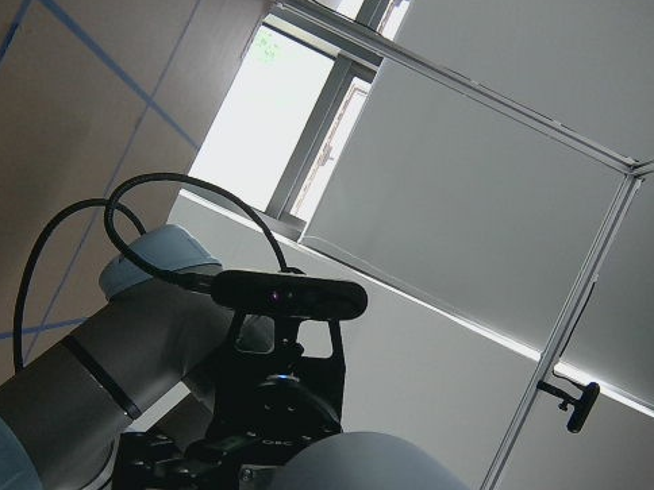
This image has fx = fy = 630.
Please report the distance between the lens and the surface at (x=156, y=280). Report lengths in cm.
Approximately 48.5 centimeters.
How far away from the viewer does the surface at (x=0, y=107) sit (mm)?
The camera is 651 millimeters from the surface at (x=0, y=107).
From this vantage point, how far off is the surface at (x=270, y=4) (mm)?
Around 1338 millimeters.
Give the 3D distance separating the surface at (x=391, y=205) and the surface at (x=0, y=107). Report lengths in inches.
The distance is about 60.5 inches.
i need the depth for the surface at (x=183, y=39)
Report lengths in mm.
Looks like 979 millimeters.
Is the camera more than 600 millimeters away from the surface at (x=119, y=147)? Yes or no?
yes
